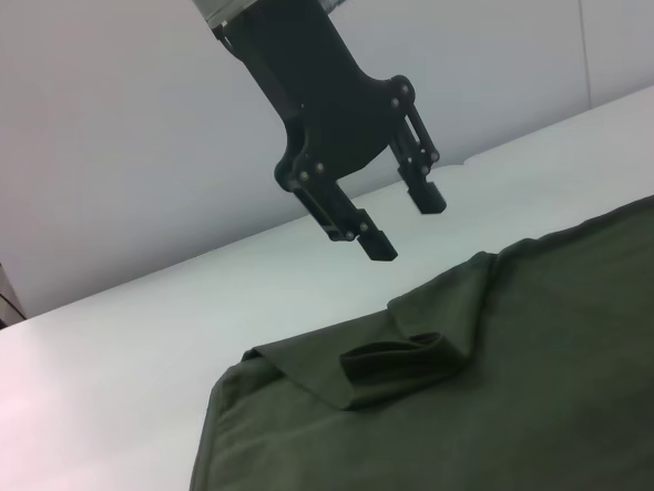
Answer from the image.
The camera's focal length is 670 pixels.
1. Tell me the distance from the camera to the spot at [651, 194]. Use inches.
24.6 inches
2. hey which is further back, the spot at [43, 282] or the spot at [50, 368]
the spot at [43, 282]
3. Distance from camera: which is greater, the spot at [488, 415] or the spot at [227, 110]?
the spot at [227, 110]
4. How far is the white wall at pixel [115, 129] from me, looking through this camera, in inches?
30.3 inches
